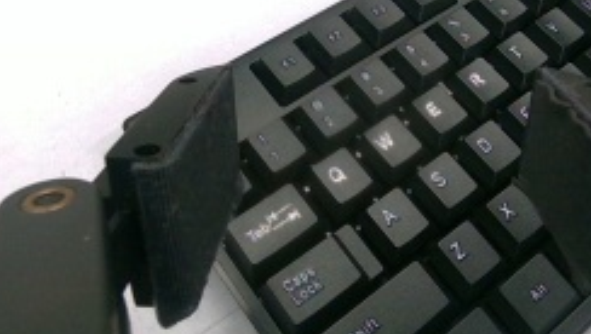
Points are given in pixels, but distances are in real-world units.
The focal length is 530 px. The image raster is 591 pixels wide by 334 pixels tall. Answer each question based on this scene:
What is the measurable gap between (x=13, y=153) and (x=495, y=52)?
0.525ft

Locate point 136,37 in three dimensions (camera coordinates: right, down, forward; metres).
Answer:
(-0.058, -0.048, 0.199)

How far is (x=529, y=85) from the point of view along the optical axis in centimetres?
16.6

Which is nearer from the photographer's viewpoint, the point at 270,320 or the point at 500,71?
the point at 270,320

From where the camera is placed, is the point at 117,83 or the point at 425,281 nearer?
the point at 425,281

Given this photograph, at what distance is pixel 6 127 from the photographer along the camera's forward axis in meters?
0.182

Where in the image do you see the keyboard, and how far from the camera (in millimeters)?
(366, 289), 140 millimeters

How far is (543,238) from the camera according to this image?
144mm

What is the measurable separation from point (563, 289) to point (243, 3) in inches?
5.92

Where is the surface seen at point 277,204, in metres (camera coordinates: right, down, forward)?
(-0.005, 0.010, 0.146)

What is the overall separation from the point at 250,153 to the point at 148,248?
0.245 ft

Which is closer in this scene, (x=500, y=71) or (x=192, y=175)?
(x=192, y=175)

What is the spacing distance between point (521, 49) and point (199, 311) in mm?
130

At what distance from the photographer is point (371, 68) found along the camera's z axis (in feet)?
0.538

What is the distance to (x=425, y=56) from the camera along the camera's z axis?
16.5cm

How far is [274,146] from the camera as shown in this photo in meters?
0.153

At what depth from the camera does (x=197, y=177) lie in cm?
9.1

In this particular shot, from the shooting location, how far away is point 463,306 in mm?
137
